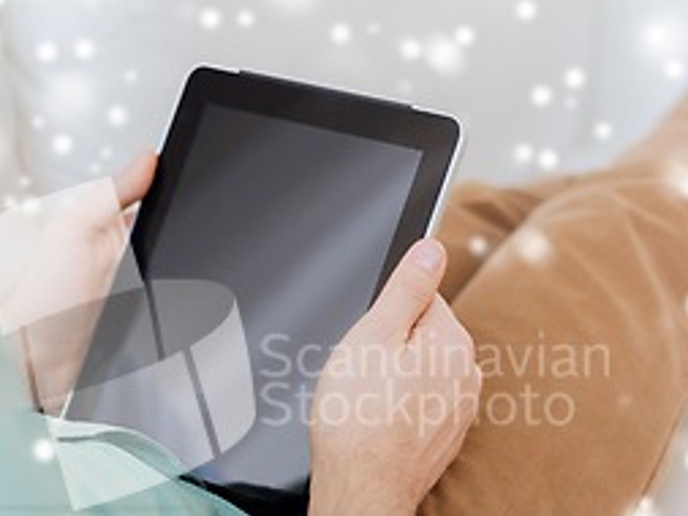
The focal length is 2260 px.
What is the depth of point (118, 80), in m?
1.463
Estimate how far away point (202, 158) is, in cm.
120.0
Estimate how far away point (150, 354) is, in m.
1.174
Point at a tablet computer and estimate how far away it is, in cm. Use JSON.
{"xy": [262, 264], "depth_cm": 118.5}
